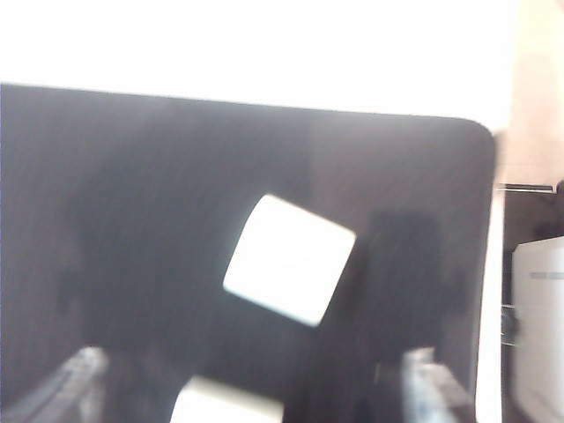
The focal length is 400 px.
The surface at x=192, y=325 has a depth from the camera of 19.1 centimeters.
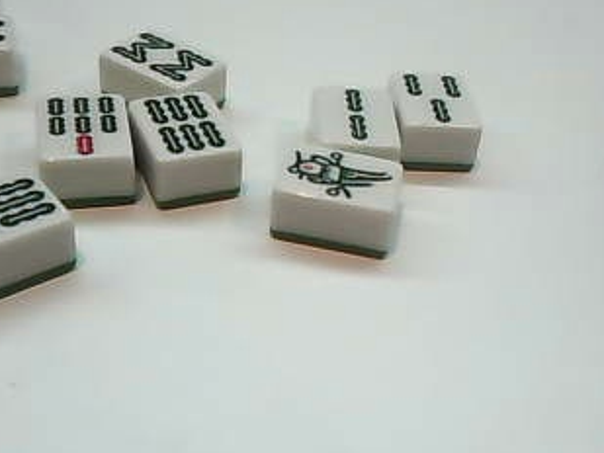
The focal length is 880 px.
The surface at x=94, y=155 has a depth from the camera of 31.5 centimeters.
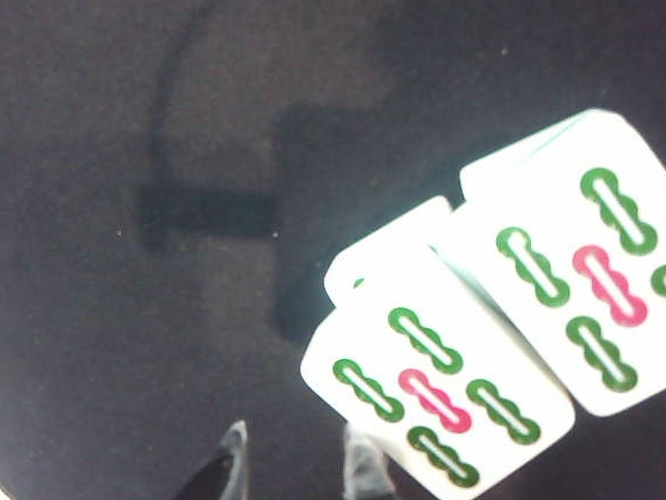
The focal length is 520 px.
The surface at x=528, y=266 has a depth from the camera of 8.9 centimeters.
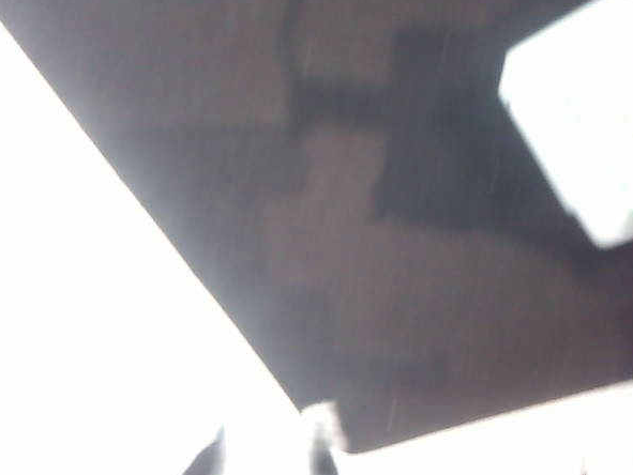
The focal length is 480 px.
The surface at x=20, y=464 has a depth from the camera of 36.1 centimeters.
